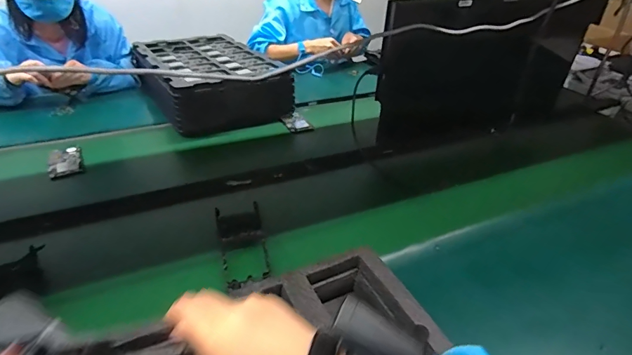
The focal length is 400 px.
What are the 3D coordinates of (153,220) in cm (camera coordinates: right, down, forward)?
(-29.8, 7.9, 72.4)

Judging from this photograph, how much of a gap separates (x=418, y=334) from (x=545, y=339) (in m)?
0.243

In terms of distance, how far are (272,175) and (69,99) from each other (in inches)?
29.73

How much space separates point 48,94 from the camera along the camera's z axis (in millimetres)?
1205

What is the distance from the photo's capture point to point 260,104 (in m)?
1.068

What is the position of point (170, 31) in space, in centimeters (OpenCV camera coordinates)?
(-55.8, -55.8, 151.4)

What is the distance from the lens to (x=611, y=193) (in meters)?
0.848

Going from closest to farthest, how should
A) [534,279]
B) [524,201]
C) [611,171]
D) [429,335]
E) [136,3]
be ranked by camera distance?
[429,335], [534,279], [524,201], [611,171], [136,3]

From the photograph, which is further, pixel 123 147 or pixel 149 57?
pixel 149 57

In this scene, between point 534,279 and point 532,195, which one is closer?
point 534,279

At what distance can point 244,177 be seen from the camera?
0.828 m

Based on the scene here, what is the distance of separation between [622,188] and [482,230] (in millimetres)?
446

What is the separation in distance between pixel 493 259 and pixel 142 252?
59.5cm

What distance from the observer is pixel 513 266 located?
65.6 cm

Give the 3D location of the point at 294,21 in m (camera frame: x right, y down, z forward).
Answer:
(-0.077, -0.563, 1.426)

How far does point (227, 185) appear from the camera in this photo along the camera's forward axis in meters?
0.790

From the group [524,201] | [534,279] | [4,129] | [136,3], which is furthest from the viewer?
[136,3]

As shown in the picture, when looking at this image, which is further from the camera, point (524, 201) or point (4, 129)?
point (4, 129)

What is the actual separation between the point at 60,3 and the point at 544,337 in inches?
49.02

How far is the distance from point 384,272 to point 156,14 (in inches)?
53.16

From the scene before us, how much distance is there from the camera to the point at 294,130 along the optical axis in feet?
3.474

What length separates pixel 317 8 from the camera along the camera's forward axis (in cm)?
143.1

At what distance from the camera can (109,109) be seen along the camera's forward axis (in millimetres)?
1208
